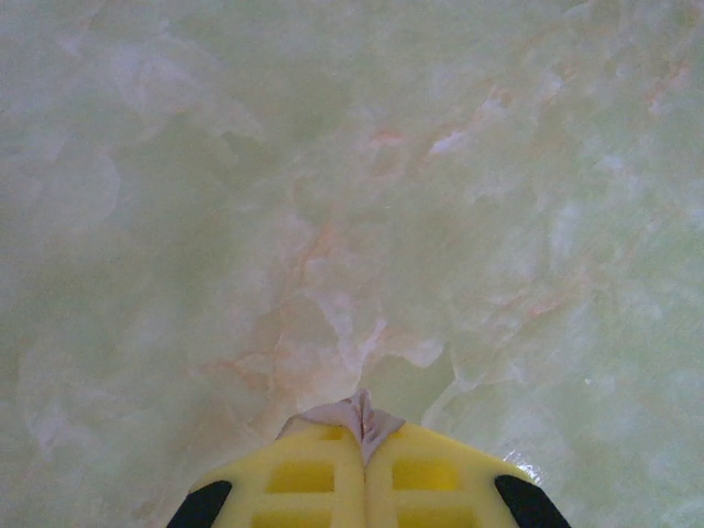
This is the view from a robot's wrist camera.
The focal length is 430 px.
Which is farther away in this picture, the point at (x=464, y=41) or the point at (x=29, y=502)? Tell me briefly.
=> That would be the point at (x=464, y=41).
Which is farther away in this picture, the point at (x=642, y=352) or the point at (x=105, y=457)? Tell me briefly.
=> That would be the point at (x=642, y=352).
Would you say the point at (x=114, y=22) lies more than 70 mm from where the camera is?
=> yes
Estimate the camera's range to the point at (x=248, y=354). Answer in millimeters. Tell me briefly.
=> Roughly 140 mm from the viewpoint.
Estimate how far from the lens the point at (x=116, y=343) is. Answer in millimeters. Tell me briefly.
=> The depth is 135 mm.
